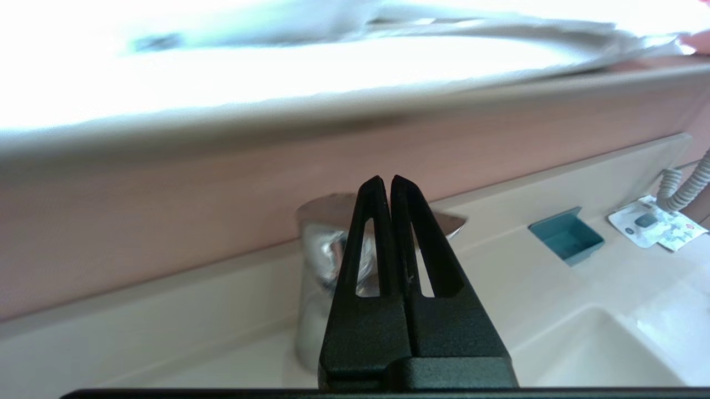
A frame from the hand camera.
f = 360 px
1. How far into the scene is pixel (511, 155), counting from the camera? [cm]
It's roughly 37.6 cm from the lens.
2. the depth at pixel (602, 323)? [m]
Estimated at 0.372 m.
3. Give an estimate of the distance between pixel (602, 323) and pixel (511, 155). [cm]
roughly 19.9 cm
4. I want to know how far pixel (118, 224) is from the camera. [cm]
Roughly 22.5 cm.
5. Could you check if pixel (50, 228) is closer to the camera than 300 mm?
Yes
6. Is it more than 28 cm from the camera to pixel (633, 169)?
Yes
